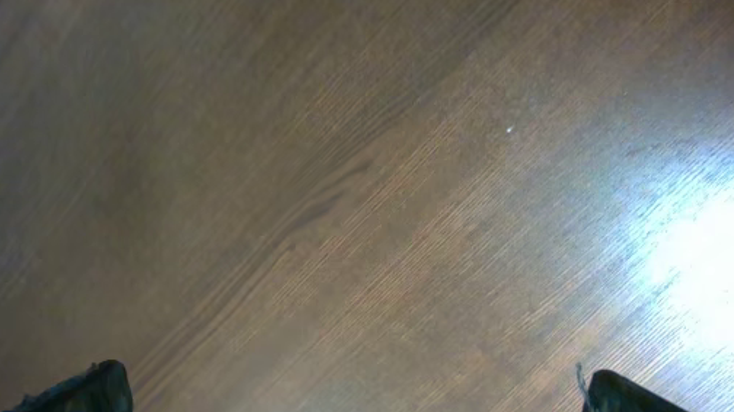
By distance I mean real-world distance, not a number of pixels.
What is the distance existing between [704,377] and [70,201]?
1.863 feet

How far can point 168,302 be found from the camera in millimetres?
430

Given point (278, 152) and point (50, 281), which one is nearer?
point (278, 152)

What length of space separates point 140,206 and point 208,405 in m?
0.196

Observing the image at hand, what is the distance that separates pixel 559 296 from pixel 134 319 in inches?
14.97

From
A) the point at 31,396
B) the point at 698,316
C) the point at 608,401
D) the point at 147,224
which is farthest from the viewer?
the point at 31,396

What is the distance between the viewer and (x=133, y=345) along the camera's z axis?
1.442 ft

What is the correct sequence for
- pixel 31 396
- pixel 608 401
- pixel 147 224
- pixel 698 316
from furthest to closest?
1. pixel 31 396
2. pixel 147 224
3. pixel 698 316
4. pixel 608 401

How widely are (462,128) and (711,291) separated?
234mm

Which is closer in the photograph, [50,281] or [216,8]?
[216,8]

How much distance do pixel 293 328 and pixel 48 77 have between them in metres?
0.316

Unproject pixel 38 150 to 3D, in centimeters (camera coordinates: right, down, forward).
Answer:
(-30.4, -5.1, 43.1)

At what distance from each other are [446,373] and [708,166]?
0.860 feet

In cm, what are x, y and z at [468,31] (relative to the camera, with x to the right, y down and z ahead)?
(7.9, -13.6, 37.2)

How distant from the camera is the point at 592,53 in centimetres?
36.2

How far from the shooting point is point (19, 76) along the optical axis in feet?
1.396

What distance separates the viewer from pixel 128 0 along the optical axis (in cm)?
40.5

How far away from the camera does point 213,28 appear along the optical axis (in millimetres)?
397

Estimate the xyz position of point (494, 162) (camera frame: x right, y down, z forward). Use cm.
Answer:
(10.2, -3.5, 38.0)

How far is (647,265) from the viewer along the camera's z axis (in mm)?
373

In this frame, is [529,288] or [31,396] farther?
[31,396]

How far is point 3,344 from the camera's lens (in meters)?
0.459

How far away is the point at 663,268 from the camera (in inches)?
14.64
